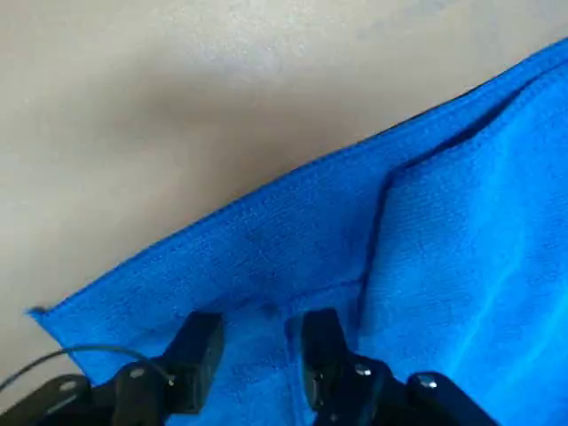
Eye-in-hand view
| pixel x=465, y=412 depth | 0.083 m |
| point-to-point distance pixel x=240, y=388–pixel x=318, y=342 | 0.086 m |
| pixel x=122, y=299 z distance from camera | 0.157 m |
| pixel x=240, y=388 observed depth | 0.181 m |
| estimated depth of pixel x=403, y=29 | 0.132 m |
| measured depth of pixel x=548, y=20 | 0.136 m |
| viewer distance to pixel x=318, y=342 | 0.119 m |
